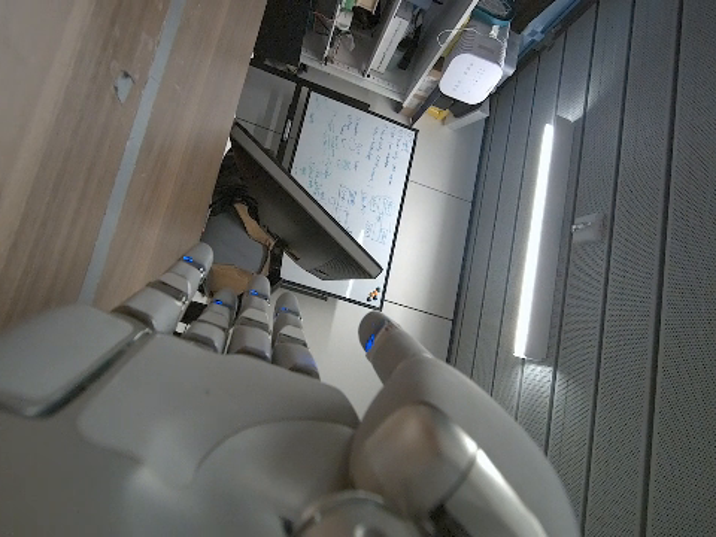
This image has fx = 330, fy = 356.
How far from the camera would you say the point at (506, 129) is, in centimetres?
257.8 centimetres

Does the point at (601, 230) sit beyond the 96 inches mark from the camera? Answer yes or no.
no

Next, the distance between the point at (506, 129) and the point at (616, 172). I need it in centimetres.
101.8 centimetres

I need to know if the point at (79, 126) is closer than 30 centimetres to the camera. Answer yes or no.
yes

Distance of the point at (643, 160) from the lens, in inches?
63.5 inches

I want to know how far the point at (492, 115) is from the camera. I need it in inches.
109.8 inches

